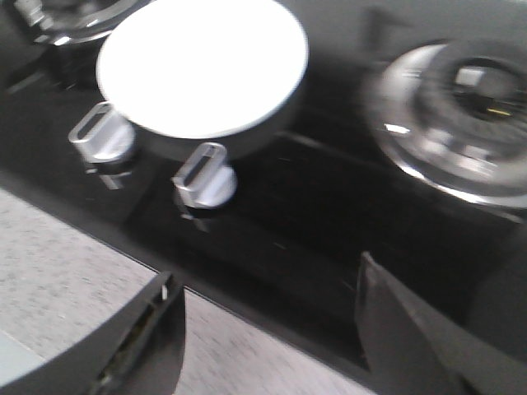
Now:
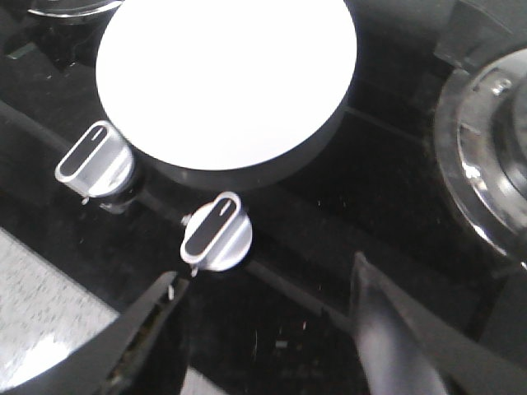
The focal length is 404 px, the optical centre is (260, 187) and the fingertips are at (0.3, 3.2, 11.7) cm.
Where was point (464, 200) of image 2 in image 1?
[388, 145]
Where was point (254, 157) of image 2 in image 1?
[232, 122]
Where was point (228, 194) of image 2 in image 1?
[213, 144]
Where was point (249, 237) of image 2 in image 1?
[234, 182]
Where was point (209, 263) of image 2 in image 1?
[200, 198]
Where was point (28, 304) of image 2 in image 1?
[42, 254]
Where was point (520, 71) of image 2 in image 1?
[425, 62]
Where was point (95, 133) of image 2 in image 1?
[102, 109]
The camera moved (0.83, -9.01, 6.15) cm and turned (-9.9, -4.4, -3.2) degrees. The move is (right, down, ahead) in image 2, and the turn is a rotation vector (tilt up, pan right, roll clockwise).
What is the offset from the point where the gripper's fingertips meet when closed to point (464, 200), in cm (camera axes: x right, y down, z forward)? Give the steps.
Match in image 1: (388, 145)
Lens distortion: small
With the camera's turn undone = (388, 145) rotated by (9.9, 4.4, 3.2) degrees = (432, 79)
Shift in y = 79 - 200 = -121 px
Pixels from centre = 79 - 187 = -108 px
Depth = (focal length * move down - pixels from centre * move ahead) / shift = (404 * (-9.01) - (-108) * 6.15) / (-121) = (-3640.04 - (-664.2)) / (-121) = -2975.84 / (-121) = 24.6 cm
Right of the camera: about 12.3 cm
Down from the camera: about 0.7 cm
From the fingertips = (right, down, depth) - fingertips = (12.3, 0.7, 24.6) - (0.3, 3.2, 11.7) = (12.0, -2.5, 12.9) cm
Between the fingers? no
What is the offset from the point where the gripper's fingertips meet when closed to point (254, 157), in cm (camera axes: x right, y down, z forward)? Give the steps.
Match in image 1: (232, 122)
Lens distortion: small
With the camera's turn undone = (232, 122) rotated by (9.9, 4.4, 3.2) degrees = (268, 47)
Shift in y = 47 - 157 = -110 px
Pixels from centre = 47 - 187 = -140 px
Depth = (focal length * move down - pixels from centre * move ahead) / shift = (404 * (-9.01) - (-140) * 6.15) / (-110) = (-3640.04 - (-861)) / (-110) = -2779.04 / (-110) = 25.3 cm
Right of the camera = (x - centre x) * depth / focal length = (254 - 260) * 25.3 / 404 = -0.4 cm
Down from the camera = (y - centre y) * depth / focal length = (157 - 187) * 25.3 / 404 = -1.9 cm
From the fingertips = (right, down, depth) - fingertips = (-0.4, -1.9, 25.3) - (0.3, 3.2, 11.7) = (-0.7, -5.1, 13.6) cm
Between the fingers? no
